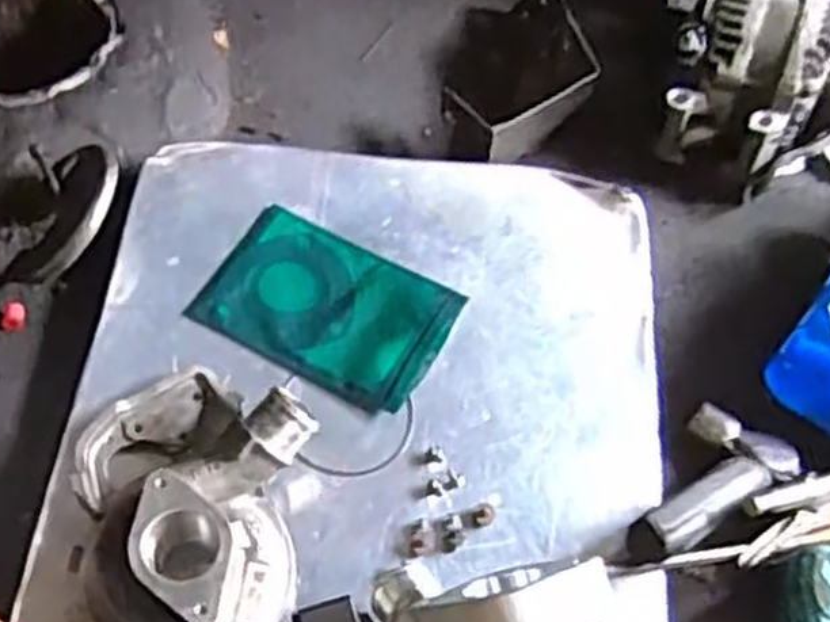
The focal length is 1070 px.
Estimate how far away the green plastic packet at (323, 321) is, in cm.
83.6
